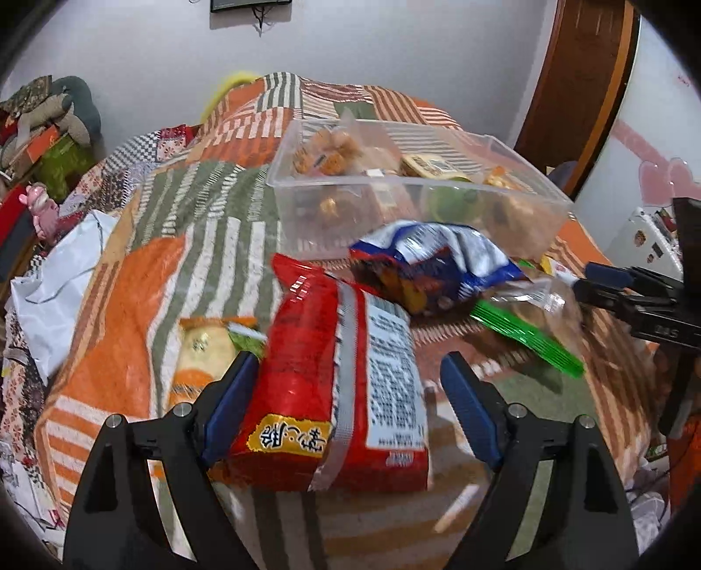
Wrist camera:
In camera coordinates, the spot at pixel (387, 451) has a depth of 82 mm.
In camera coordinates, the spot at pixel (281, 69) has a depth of 1050 mm.
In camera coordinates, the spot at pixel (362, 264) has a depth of 189 mm.
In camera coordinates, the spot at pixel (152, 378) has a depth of 131 mm.
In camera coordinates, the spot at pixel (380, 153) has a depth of 284 mm.
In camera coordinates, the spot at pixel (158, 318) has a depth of 155 mm.
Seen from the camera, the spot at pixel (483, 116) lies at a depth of 1604 mm.
